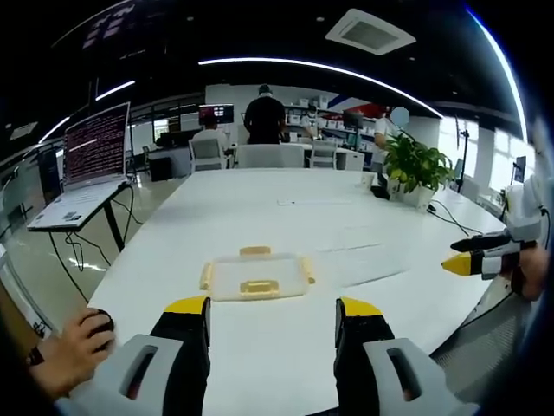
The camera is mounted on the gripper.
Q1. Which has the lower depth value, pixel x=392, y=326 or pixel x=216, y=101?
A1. pixel x=392, y=326

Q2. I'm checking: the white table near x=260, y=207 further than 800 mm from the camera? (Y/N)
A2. N

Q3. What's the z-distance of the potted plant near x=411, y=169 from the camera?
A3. 601 mm

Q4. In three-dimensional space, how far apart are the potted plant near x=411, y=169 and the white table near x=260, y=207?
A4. 655 mm

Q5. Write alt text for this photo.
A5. Yellow-tipped gripper fingers reach over a white table in a busy workspace.

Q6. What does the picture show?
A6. A fisheye view of an office or lab shows yellow-tipped gripper fingers over a white table holding a clear, flat item with yellowish clips, with a leafy plant, a laptop and people around it.

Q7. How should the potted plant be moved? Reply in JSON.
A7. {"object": "potted plant", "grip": "hold the pot, not the leaves", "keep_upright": true, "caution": "avoid snagging the nearby cables"}

